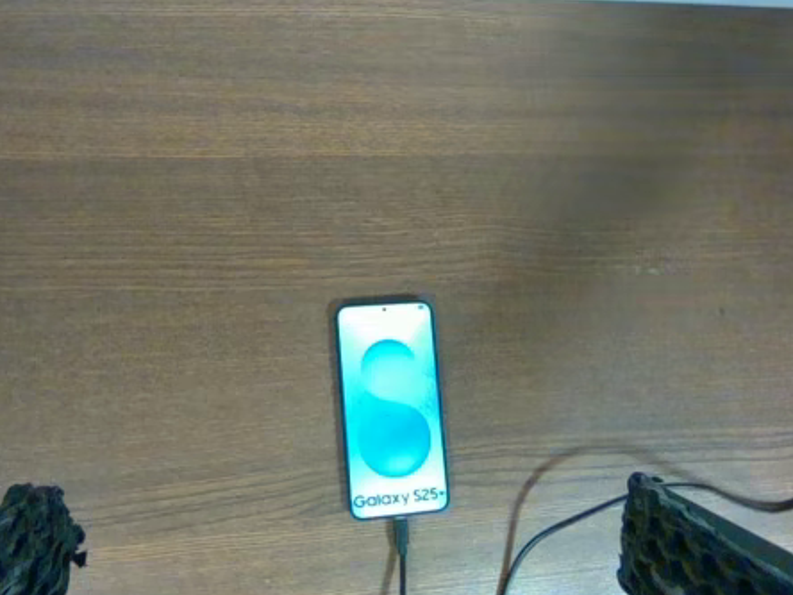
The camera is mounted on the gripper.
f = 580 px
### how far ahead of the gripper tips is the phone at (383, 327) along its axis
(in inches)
The approach-axis offset between the TCP and the phone at (383, 327) is 12.7 inches.

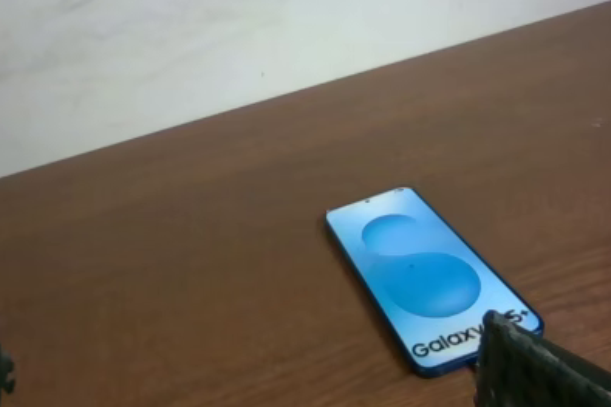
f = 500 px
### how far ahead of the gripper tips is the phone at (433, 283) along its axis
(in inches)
The approach-axis offset between the TCP and the phone at (433, 283) is 7.0 inches.

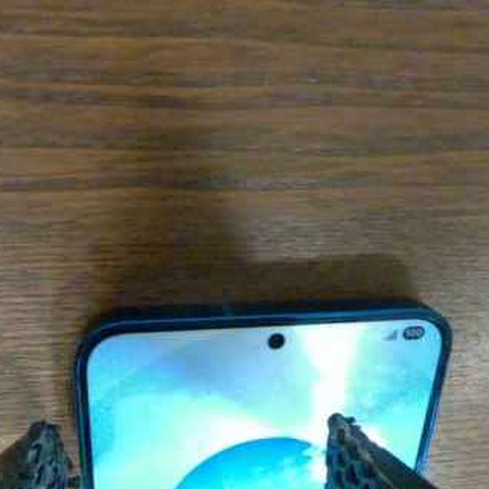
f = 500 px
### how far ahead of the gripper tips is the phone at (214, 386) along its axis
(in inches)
The approach-axis offset between the TCP and the phone at (214, 386) is 0.3 inches.

